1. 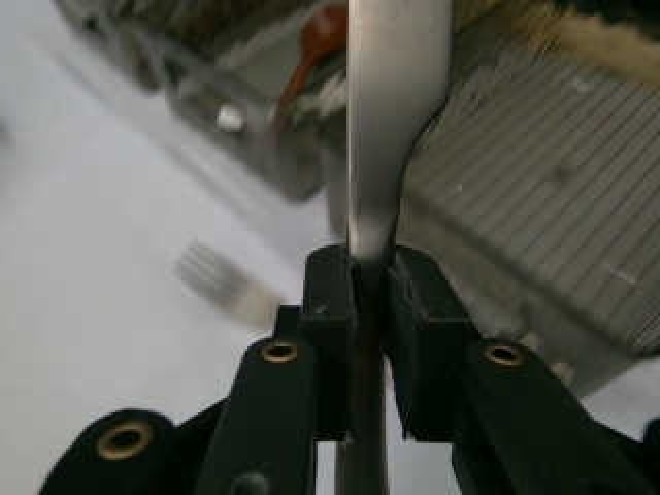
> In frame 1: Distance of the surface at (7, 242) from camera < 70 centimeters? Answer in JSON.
{"answer": true}
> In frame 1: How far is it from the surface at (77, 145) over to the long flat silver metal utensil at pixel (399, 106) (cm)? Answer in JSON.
{"answer_cm": 32}
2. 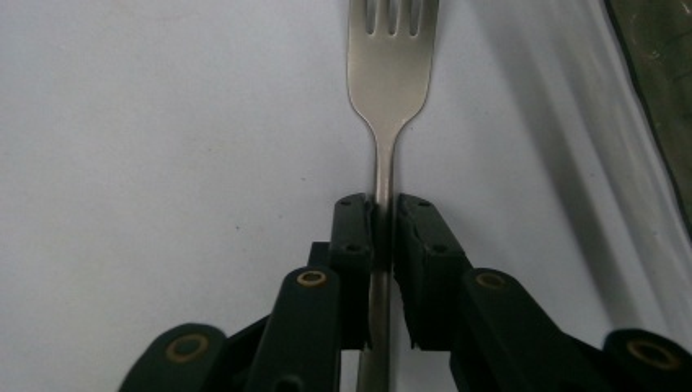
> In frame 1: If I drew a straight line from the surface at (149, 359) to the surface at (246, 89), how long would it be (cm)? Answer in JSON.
{"answer_cm": 15}
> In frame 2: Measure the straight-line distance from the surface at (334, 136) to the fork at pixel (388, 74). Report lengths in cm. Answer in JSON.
{"answer_cm": 3}
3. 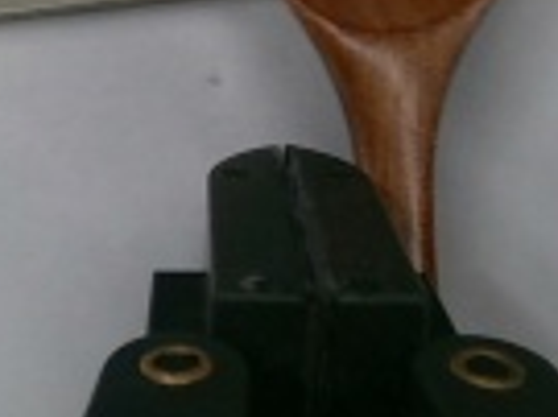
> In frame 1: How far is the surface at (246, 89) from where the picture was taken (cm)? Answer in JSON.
{"answer_cm": 22}
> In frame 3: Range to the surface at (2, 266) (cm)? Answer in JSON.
{"answer_cm": 11}
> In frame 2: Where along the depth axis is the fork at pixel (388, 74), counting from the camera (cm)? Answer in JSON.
{"answer_cm": 8}
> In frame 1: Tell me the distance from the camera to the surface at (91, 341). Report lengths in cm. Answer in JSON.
{"answer_cm": 24}
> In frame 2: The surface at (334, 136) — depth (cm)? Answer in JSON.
{"answer_cm": 10}
